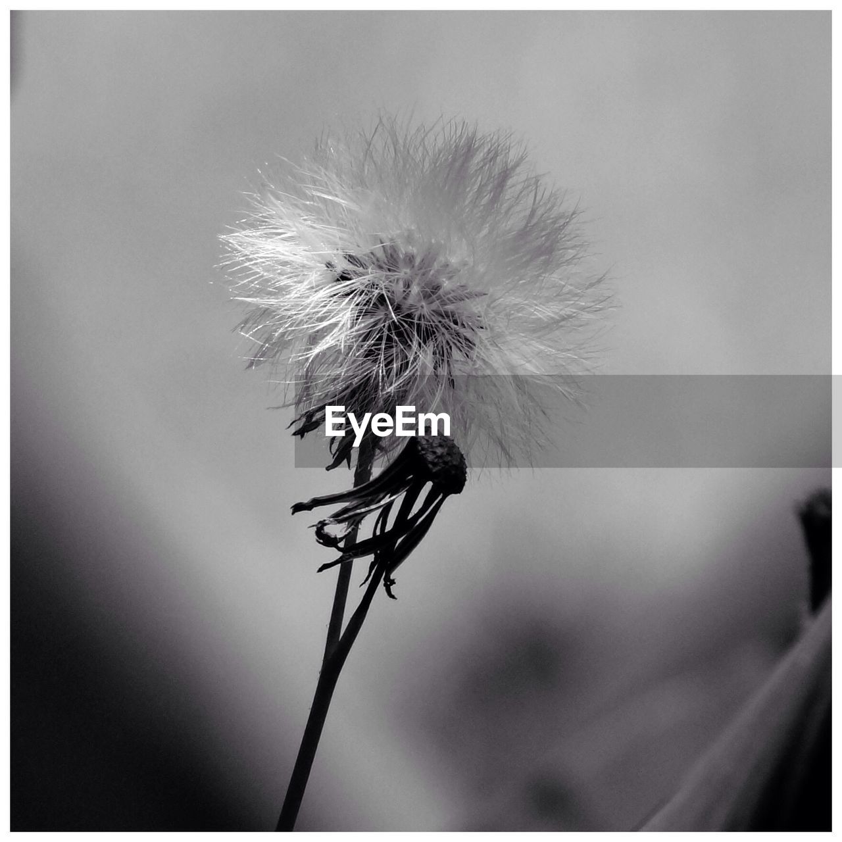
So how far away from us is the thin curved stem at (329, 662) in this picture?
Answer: 7.3 cm
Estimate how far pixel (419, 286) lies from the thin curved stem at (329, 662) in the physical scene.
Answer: 2.4 cm
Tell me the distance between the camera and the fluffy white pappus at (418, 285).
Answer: 7.1 cm
